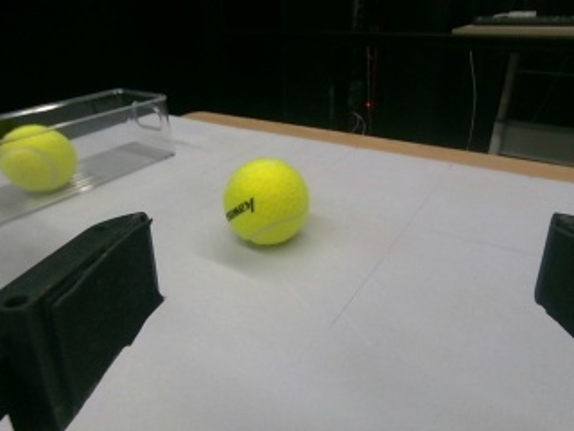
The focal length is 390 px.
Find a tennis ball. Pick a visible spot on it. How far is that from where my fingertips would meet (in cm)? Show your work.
Where the fingertips would meet: pixel (343, 238), depth ≈ 11.2 cm
Tennis ball: pixel (268, 193), depth ≈ 27.3 cm
Ahead = object depth - fingertip depth = 27.3 - 11.2 = 16.1 cm
Right of the fingertips ≈ -4.0 cm
Down from the fingertips ≈ -2.2 cm
Total distance = √(ahead² + right² + down²) = √(16.1² + (-4.0)² + (-2.2)²) = 16.7 cm
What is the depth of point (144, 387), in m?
0.198
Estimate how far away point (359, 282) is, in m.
0.265
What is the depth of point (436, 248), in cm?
29.7
